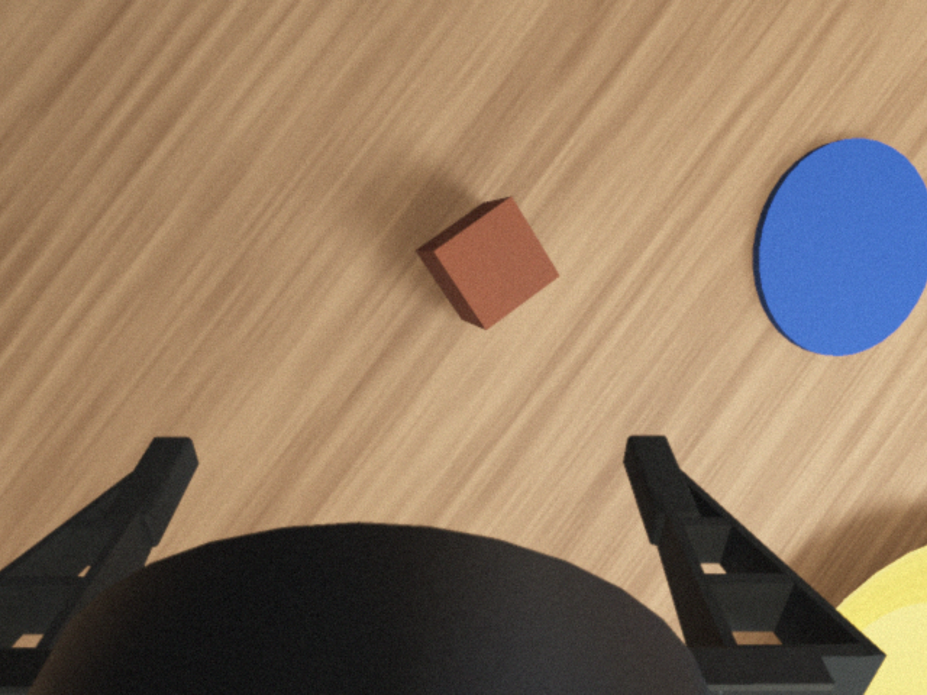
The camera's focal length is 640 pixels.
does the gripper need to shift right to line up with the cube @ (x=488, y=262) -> Yes.
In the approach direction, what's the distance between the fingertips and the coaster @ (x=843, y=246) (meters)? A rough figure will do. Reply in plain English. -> The coaster @ (x=843, y=246) lies ahead of the gripper tips, along the gripper axis, by 0.14 meters.
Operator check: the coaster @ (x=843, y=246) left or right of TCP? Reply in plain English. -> The coaster @ (x=843, y=246) lies to the gripper's right.
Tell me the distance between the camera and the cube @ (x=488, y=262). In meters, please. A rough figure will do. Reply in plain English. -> Along the camera's viewing axis, the cube @ (x=488, y=262) is 0.20 meters out.
